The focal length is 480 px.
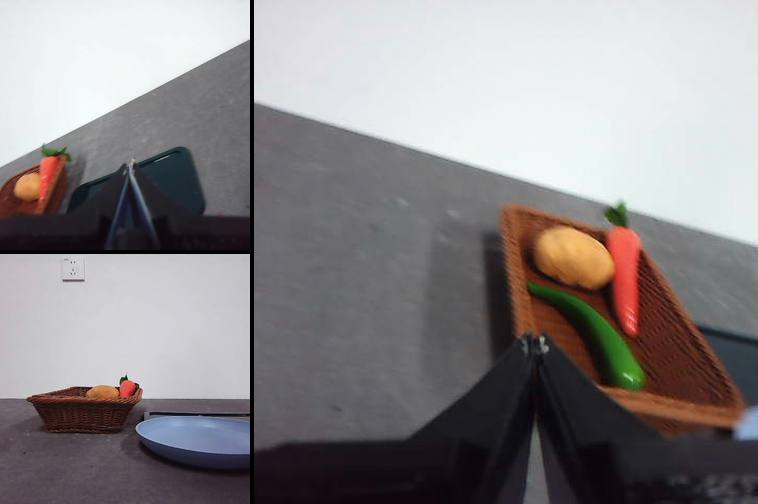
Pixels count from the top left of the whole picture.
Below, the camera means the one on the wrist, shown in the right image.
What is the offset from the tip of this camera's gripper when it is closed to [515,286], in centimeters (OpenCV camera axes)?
(0.1, 0.2, 27.4)

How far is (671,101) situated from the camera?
782 mm

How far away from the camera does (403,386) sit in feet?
1.169

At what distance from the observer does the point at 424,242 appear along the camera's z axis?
0.536m

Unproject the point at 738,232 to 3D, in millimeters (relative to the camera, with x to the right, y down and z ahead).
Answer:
(486, -41, 973)

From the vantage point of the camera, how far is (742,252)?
931 mm

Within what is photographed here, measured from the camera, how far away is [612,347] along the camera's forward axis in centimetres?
41.6

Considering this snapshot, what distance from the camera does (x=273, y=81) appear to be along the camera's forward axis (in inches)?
26.77

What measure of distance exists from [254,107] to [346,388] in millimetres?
506

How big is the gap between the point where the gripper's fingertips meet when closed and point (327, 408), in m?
0.237

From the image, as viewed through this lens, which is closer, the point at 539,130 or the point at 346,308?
the point at 346,308

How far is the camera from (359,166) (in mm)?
640

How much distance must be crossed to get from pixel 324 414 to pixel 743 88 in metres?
0.796

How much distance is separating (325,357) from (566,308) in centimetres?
22.7

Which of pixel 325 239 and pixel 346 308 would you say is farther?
pixel 325 239

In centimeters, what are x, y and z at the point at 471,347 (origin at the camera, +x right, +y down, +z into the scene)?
(-3.0, 8.3, 41.6)

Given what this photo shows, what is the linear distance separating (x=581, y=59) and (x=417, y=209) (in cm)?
35.3

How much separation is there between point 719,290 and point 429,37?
0.568m

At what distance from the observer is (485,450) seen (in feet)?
0.237

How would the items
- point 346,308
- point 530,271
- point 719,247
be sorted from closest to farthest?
point 346,308 < point 530,271 < point 719,247

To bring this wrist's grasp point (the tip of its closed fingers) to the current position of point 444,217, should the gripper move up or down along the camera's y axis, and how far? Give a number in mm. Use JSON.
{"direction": "up", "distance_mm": 71}

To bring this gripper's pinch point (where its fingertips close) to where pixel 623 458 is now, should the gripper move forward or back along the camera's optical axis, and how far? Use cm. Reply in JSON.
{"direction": "back", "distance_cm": 7.9}

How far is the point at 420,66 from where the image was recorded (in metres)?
0.697

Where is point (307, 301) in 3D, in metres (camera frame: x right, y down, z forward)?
(-0.159, 0.040, 0.396)

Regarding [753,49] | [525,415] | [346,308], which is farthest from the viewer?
[753,49]

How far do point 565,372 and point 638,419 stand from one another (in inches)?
0.89
